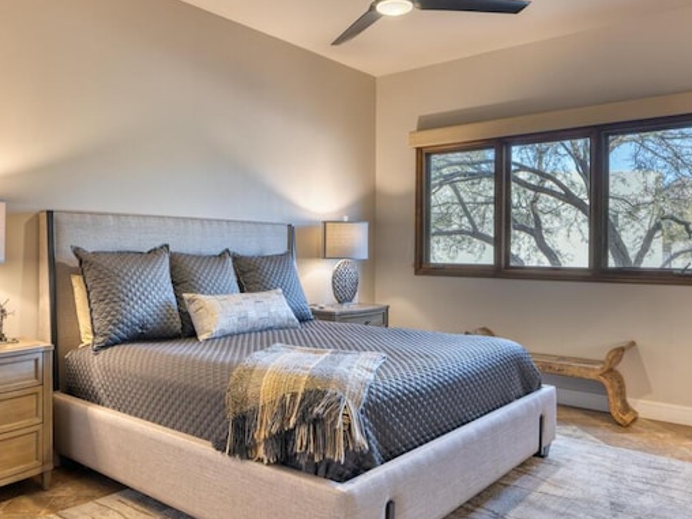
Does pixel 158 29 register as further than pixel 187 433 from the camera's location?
Yes

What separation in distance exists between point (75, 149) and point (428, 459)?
2.54 meters

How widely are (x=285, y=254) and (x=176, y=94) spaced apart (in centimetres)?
135

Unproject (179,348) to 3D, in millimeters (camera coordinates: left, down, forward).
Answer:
(811, 430, 2664)

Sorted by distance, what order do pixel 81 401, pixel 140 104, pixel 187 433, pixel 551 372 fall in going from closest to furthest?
pixel 187 433 < pixel 81 401 < pixel 140 104 < pixel 551 372

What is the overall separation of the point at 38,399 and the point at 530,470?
250cm

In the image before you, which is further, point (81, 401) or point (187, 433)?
point (81, 401)

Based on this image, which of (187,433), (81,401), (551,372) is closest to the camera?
(187,433)

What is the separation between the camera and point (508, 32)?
14.0 ft

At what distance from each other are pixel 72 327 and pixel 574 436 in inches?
122

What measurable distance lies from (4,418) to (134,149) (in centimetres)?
174

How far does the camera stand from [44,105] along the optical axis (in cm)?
298

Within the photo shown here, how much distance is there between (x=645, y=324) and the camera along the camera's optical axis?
160 inches

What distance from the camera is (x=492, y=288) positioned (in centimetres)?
476

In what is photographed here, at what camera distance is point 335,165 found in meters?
5.02

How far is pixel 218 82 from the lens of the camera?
155 inches

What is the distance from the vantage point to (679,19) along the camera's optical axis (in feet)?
12.9

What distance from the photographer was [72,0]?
3.08 meters

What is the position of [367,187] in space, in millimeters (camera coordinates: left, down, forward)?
(-202, -703, 5418)

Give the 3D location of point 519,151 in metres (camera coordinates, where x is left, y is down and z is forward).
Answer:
(-1.43, -0.89, 4.67)

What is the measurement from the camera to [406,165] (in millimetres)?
5299

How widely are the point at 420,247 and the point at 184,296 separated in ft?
8.76

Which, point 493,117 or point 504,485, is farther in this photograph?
point 493,117
